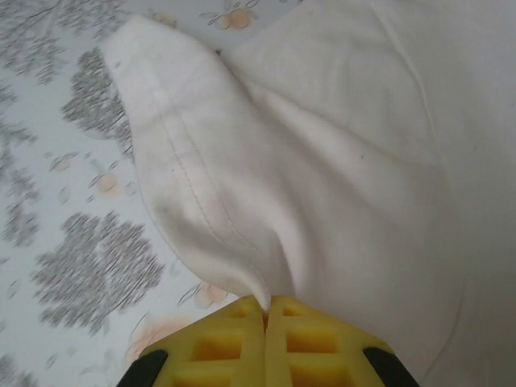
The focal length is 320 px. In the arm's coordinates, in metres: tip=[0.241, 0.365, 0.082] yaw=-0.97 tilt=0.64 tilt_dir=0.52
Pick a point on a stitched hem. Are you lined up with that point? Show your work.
Stitched hem: at (202, 201)
Going straight down, the gripper lands at: (254, 290)
Offset right in the picture ≈ -0.024 m
Offset up in the picture ≈ 0.041 m
Picture right, in the arm's axes = (cos(yaw), sin(yaw)) = (cos(-0.97), sin(-0.97)) = (0.565, -0.825)
Picture up, in the arm's axes = (-sin(yaw), cos(yaw)) = (0.825, 0.565)
Move = offset right * picture right + offset up * picture up = -0.024 * (0.565, -0.825) + 0.041 * (0.825, 0.565) = (0.020, 0.043) m
New position = tip + move = (0.241, 0.365) + (0.020, 0.043) = (0.261, 0.408) m
Distance to move = sqrt(0.020^2 + 0.043^2) = 0.047 m
Lined up (within 0.02 m)? 0.047 >= 0.02, so no
